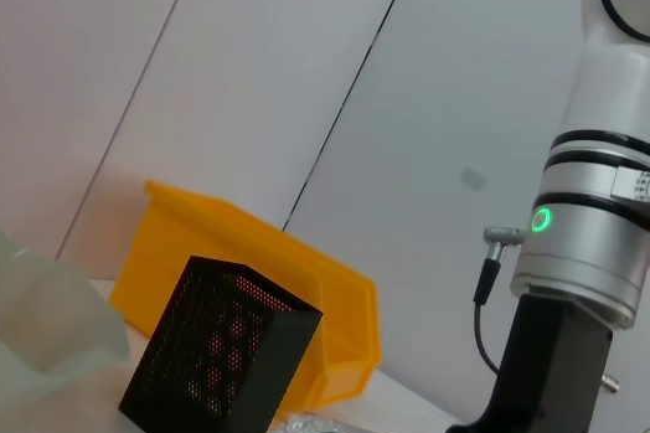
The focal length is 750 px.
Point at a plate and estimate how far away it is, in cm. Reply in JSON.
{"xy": [56, 331], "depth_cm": 50.0}
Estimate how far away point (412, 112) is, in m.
0.978
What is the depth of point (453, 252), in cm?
93.5
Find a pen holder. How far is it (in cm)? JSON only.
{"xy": [222, 357], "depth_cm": 45.7}
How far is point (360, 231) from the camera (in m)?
0.990
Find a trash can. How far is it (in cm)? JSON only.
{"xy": [242, 252], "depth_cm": 60.3}
